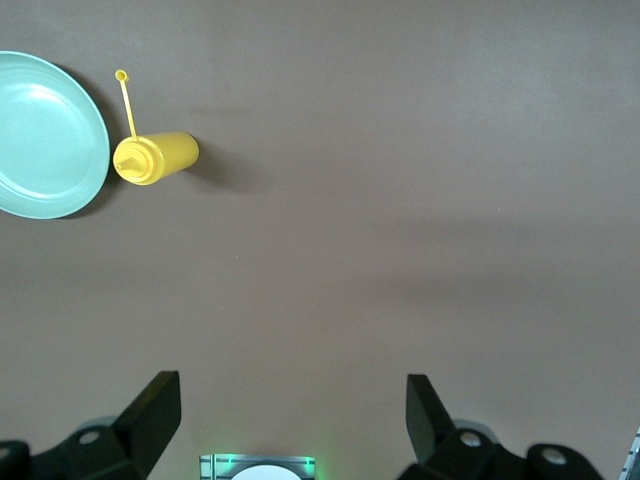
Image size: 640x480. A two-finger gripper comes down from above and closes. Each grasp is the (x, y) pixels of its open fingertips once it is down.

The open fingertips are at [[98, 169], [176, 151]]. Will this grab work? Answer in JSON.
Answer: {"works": true}

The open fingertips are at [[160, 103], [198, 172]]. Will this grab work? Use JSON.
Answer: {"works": false, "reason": "misses"}

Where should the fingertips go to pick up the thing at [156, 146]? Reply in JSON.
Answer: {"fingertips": [[118, 125], [162, 192]]}

